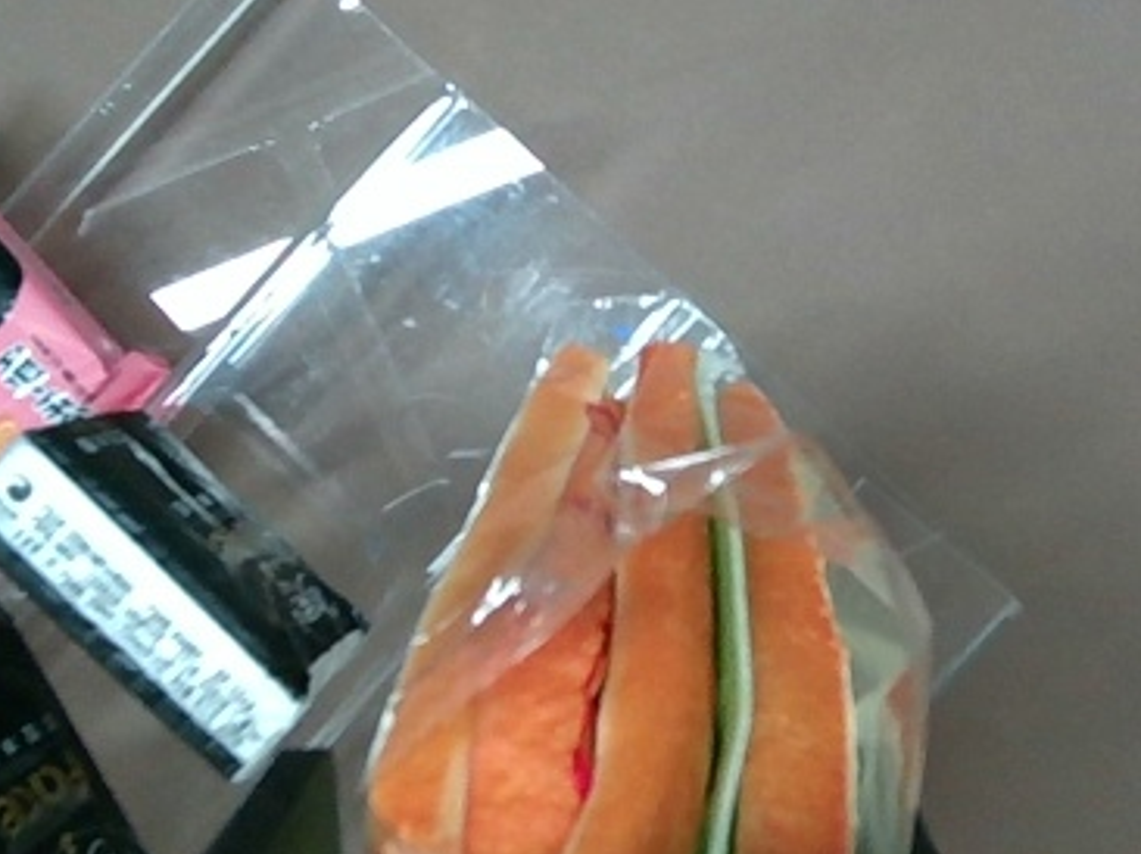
The estimated length of the small black packet at [104, 518] is 2.8 in.
From the image, the width of the small black packet at [104, 518] is estimated at 1.7 in.
